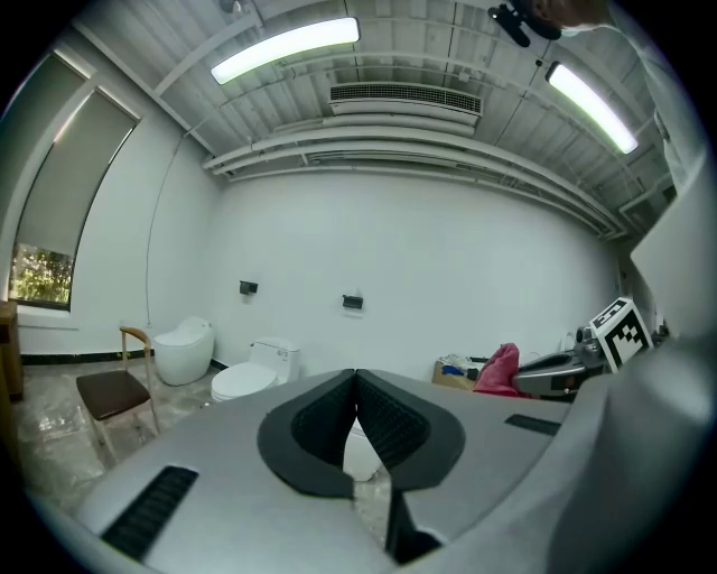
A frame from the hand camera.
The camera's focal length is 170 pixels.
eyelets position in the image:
Eyelets not visible
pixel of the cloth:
497,368
